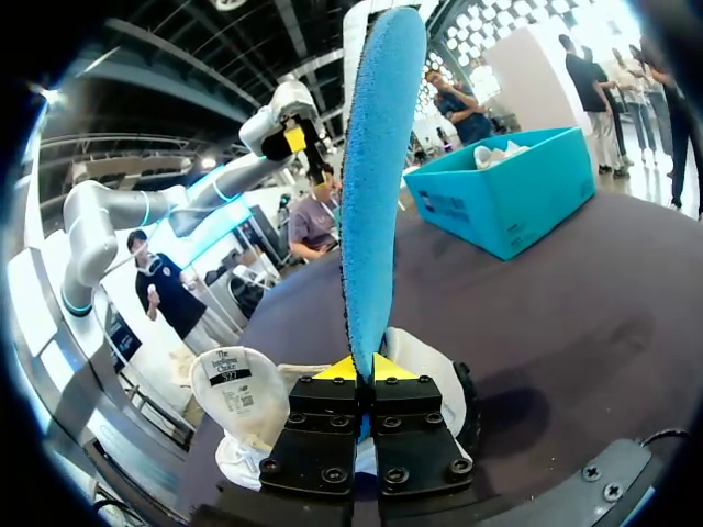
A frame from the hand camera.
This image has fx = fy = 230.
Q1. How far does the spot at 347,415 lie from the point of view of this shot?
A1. ~7.1 centimetres.

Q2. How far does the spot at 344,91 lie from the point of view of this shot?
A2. ~559.8 centimetres.

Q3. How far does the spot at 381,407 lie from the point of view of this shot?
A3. ~7.1 centimetres.

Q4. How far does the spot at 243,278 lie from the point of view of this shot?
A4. ~323.5 centimetres.

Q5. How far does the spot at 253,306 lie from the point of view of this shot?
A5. ~317.6 centimetres.

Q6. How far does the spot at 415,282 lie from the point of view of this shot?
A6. ~38.6 centimetres.

